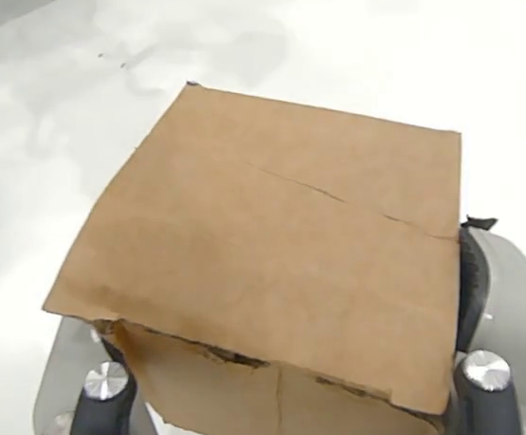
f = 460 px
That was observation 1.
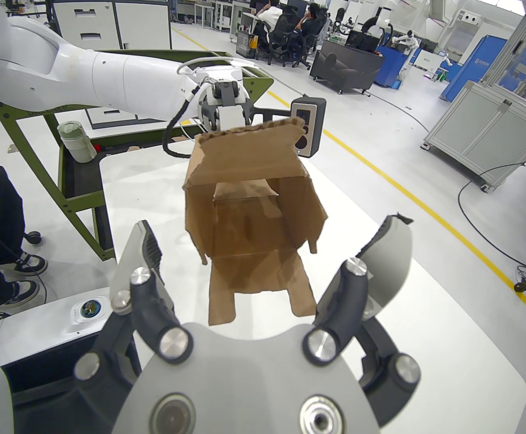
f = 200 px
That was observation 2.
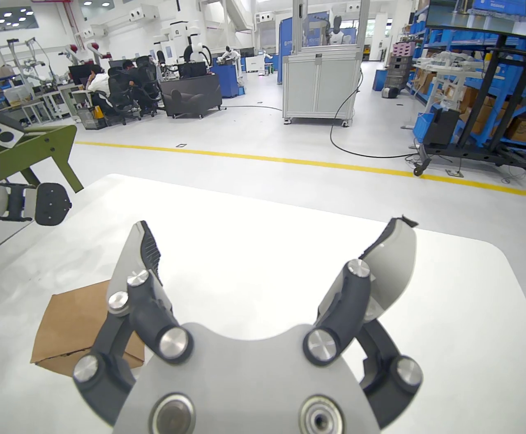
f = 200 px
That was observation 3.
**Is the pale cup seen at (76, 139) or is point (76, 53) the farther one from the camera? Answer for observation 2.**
pale cup seen at (76, 139)

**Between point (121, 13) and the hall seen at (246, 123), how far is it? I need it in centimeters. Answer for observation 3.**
569.1

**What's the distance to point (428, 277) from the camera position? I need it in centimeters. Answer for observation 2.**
43.3

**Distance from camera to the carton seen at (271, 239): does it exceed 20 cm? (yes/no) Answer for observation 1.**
No

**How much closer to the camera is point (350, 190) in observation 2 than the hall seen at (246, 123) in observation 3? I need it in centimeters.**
157.7

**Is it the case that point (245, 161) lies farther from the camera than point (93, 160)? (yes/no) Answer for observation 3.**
No

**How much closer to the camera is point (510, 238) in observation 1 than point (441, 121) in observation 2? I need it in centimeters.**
208.6

